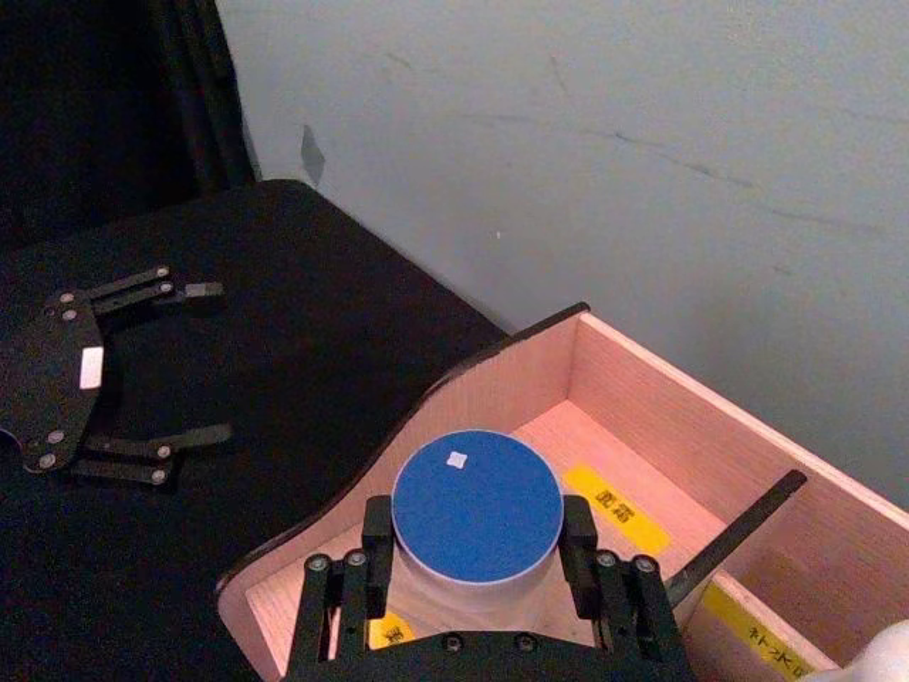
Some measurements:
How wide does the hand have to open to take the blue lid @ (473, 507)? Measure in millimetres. 46 millimetres
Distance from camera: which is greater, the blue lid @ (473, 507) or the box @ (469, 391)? The box
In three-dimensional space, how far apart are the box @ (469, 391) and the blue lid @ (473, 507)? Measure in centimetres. 8.6 centimetres
